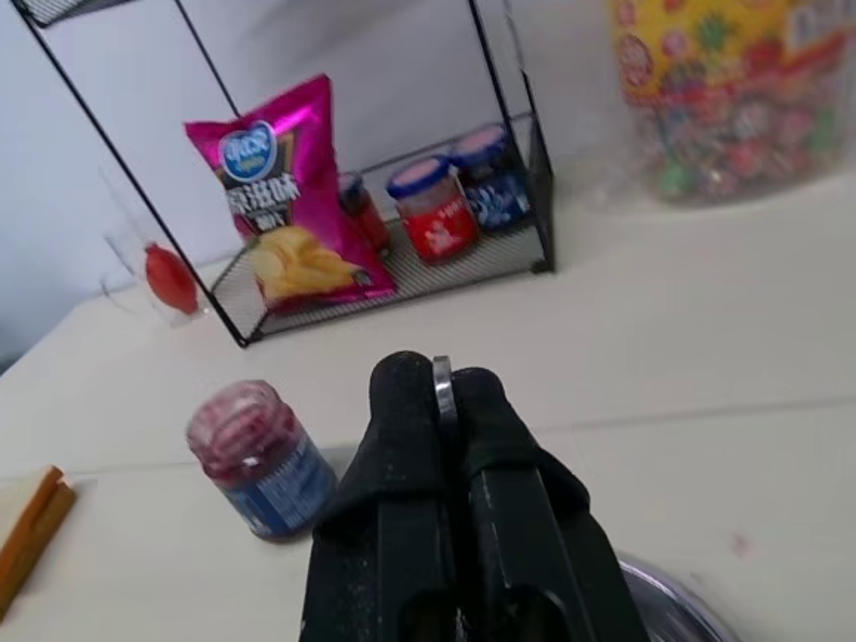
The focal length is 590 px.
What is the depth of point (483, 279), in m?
0.467
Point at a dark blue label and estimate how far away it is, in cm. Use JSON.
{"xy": [282, 503], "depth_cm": 30.6}
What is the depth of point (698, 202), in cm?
42.2
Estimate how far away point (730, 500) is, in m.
0.244
